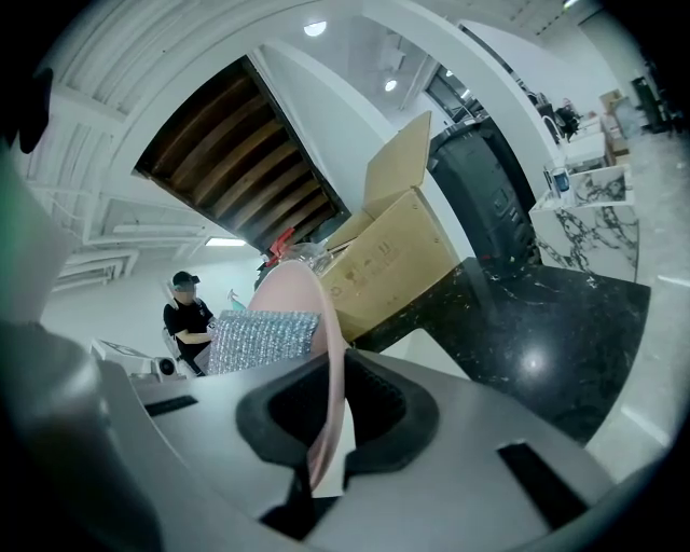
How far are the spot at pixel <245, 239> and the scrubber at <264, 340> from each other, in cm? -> 232.3 centimeters
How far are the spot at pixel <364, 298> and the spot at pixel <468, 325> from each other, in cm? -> 28.2 centimeters
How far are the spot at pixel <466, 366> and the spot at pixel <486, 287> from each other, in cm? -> 20.8 centimeters
